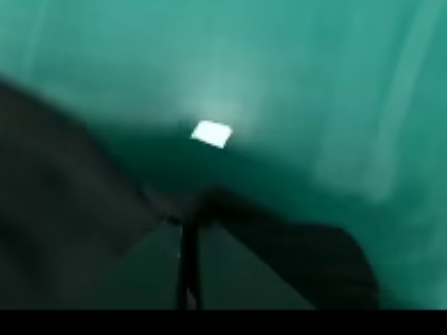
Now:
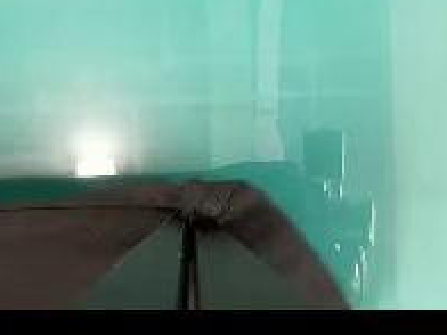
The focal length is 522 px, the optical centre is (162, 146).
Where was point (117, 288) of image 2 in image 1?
on the gripper
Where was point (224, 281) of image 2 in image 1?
on the gripper
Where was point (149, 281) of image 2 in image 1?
on the gripper
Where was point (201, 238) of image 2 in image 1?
on the gripper
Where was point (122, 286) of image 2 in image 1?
on the gripper
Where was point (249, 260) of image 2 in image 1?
on the gripper
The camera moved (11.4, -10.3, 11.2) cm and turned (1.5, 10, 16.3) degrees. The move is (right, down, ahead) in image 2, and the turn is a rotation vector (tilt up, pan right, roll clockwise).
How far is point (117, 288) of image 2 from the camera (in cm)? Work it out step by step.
Same point in image 1: it moves with the camera, so can't triangulate
Depth by eye ≈ 11.2 cm
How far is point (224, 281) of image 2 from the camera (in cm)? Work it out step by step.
Same point in image 1: it moves with the camera, so can't triangulate
Depth by eye ≈ 11.8 cm
